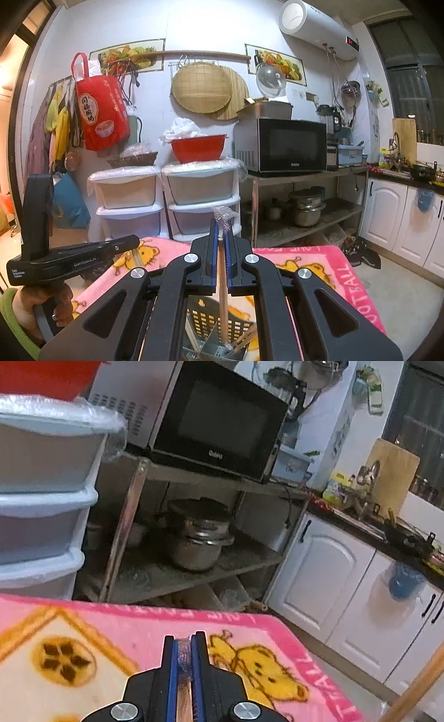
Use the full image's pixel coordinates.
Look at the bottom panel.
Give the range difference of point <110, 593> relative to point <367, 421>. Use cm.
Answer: -120.7 centimeters
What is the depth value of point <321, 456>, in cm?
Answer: 192.0 centimeters
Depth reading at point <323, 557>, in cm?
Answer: 168.5 centimeters
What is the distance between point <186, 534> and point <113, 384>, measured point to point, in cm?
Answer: 52.2 centimeters
